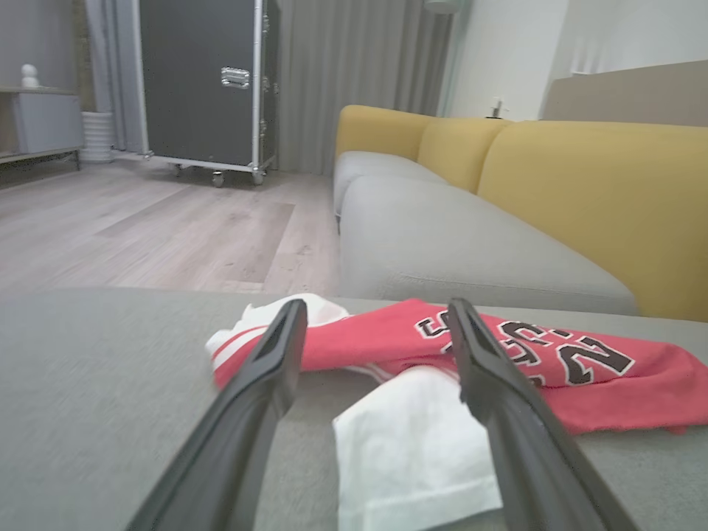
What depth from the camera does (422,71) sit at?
339.1cm

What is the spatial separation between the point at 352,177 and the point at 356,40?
7.231ft

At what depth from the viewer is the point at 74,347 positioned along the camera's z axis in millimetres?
293

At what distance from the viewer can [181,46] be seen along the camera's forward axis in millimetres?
2213

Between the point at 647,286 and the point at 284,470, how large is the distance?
0.834 m

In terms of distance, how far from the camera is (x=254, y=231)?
69.74 inches

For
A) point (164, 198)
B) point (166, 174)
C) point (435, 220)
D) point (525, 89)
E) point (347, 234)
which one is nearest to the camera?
point (435, 220)

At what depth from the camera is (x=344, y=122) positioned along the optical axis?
272.4 cm

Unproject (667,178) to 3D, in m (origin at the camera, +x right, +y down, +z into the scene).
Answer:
(0.653, -0.184, 0.705)

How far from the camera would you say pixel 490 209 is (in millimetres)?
1171

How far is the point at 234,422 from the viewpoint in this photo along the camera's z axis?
0.224ft

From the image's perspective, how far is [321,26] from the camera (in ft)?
10.532

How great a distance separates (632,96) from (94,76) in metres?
3.389

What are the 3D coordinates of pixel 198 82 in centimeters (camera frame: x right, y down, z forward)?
(-95.2, -112.7, 228.8)

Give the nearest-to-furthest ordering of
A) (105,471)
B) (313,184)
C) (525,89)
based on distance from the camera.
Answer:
(105,471) → (525,89) → (313,184)

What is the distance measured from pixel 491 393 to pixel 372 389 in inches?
7.99

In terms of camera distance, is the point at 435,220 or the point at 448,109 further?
the point at 448,109

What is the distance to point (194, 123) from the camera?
93.52 inches

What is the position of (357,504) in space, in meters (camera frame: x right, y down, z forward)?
(0.001, 0.117, 0.170)

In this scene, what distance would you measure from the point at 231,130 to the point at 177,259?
1352mm

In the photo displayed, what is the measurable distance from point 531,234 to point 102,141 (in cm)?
307.7

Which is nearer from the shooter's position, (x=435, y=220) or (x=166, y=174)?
(x=435, y=220)

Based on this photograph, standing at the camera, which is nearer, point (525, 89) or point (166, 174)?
point (525, 89)
